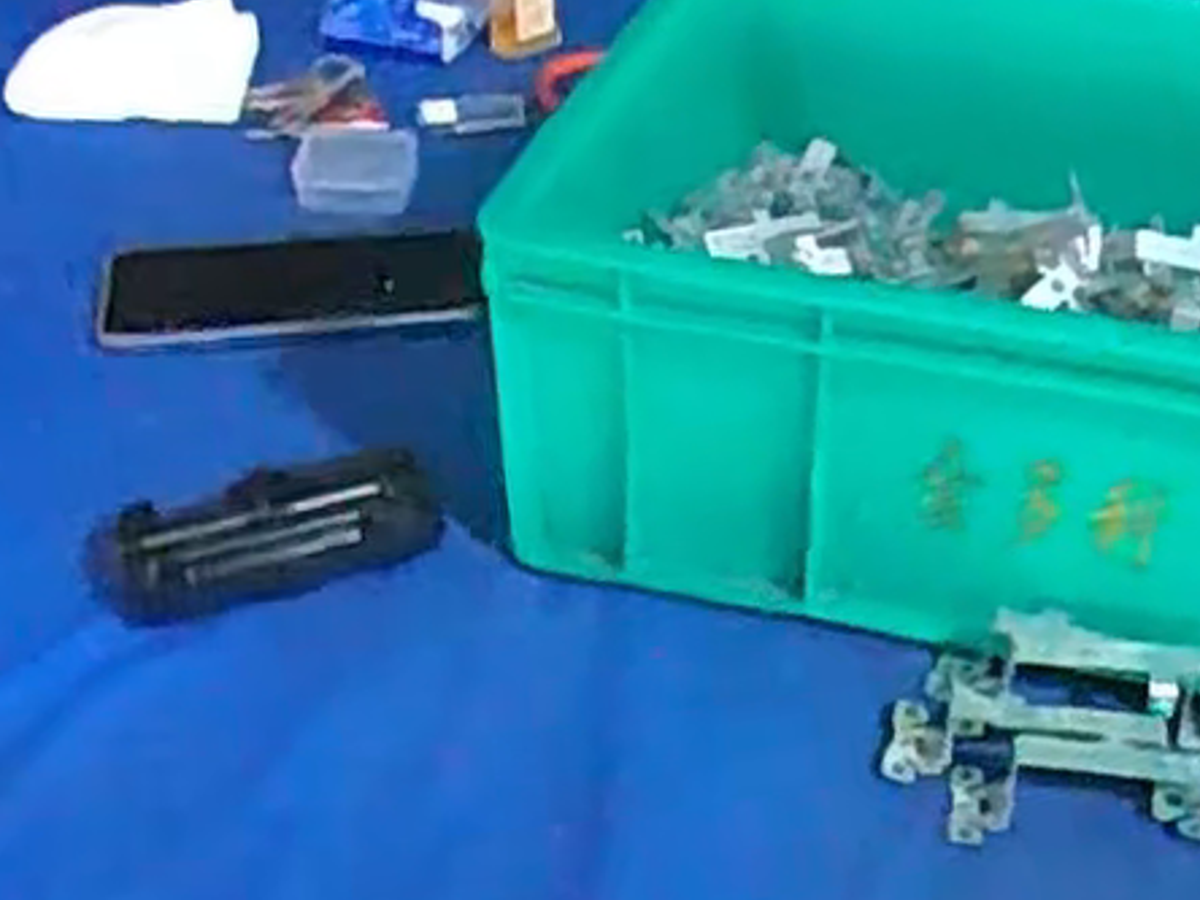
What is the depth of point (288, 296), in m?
0.785
